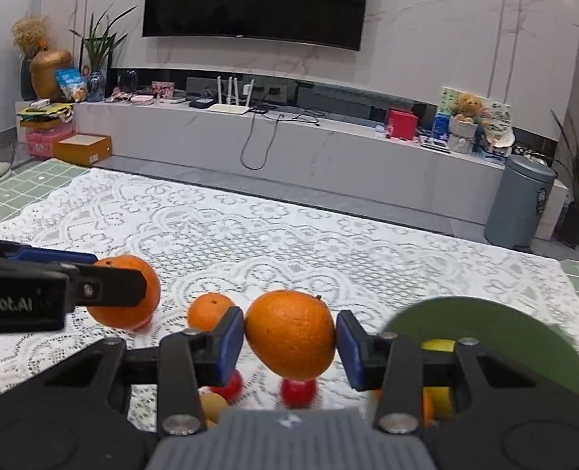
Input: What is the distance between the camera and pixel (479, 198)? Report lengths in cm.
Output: 165 centimetres
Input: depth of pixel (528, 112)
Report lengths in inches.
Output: 64 inches
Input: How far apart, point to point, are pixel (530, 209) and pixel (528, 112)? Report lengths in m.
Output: 0.66 metres
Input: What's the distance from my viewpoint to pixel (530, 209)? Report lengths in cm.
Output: 137 centimetres
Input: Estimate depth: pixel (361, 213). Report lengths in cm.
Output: 166 centimetres
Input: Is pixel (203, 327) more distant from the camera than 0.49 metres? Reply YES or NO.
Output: NO
